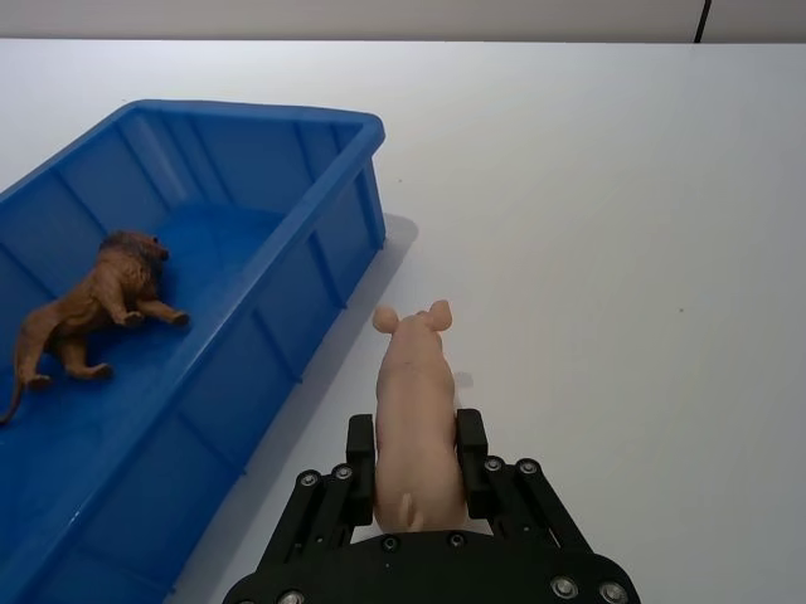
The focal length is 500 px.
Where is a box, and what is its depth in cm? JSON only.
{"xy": [251, 115], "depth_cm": 27.2}
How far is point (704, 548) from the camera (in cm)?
17.0
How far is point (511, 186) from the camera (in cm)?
31.3
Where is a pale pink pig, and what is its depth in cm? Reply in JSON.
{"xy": [413, 379], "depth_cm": 16.8}
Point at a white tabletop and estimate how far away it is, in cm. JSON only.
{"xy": [605, 227], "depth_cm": 27.9}
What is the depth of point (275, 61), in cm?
49.0
